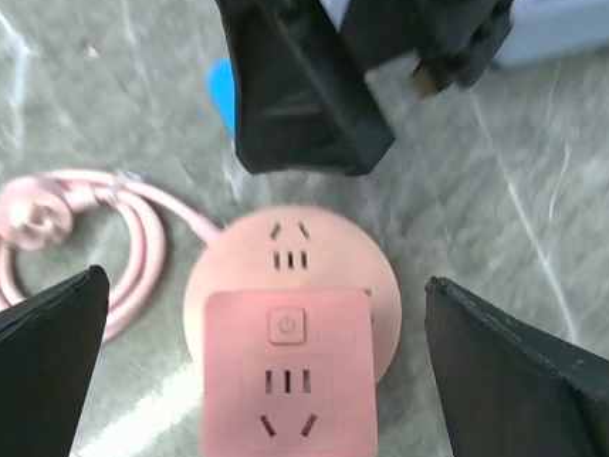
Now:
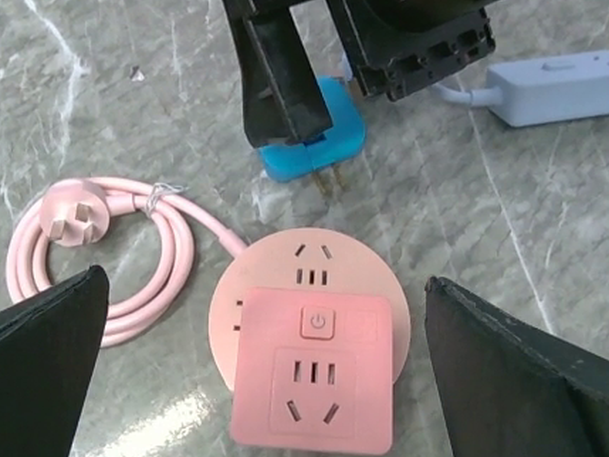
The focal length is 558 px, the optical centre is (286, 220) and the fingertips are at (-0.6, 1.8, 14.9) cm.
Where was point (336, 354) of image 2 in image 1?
[310, 358]
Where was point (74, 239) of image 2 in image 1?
[36, 242]
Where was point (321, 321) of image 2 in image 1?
[290, 324]
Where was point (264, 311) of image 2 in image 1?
[228, 319]
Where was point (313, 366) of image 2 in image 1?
[285, 375]
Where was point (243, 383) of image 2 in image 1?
[211, 401]
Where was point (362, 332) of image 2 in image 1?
[338, 332]
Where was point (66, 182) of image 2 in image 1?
[20, 181]
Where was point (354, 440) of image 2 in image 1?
[335, 453]
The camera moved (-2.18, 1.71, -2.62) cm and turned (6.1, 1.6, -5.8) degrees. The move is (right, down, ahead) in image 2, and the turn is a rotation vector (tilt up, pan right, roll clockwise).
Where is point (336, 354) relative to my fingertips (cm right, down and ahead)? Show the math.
Match in image 1: (310, 358)
Lens distortion: small
Without the rotation = (310, 358) rotated by (-6.1, -1.6, 5.8) degrees = (277, 424)
Parallax in y = 424 - 354 = 70 px
Pixels from centre = 424 - 220 = 204 px
Depth = (focal length * move down - pixels from centre * move ahead) / parallax = (558 * 1.71 - 204 * (-2.62)) / 70 = (954.18 - (-534.48)) / 70 = 1488.66 / 70 = 21.3 cm
Right of the camera = (x - centre x) * depth / focal length = (336 - 286) * 21.3 / 558 = 1.9 cm
Down from the camera = (y - centre y) * depth / focal length = (354 - 220) * 21.3 / 558 = 5.1 cm
From the fingertips = (right, down, depth) - fingertips = (1.9, 5.1, 21.3) - (-0.6, 1.8, 14.9) = (2.5, 3.3, 6.4) cm
Between the fingers? no
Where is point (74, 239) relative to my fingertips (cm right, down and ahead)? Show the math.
Match in image 1: (36, 242)
Lens distortion: small
Without the rotation = (36, 242) rotated by (-6.1, -1.6, 5.8) degrees = (11, 276)
Parallax in x = 11 - 74 = -63 px
Pixels from centre = 11 - 286 = -275 px
Depth = (focal length * move right - pixels from centre * move ahead) / parallax = (558 * (-2.18) - (-275) * (-2.62)) / (-63) = (-1216.44 - 720.5) / (-63) = -1936.94 / (-63) = 30.7 cm
Right of the camera = (x - centre x) * depth / focal length = (74 - 286) * 30.7 / 558 = -11.7 cm
Down from the camera = (y - centre y) * depth / focal length = (239 - 220) * 30.7 / 558 = 1.0 cm
From the fingertips = (right, down, depth) - fingertips = (-11.7, 1.0, 30.7) - (-0.6, 1.8, 14.9) = (-11.1, -0.8, 15.8) cm
Between the fingers? no
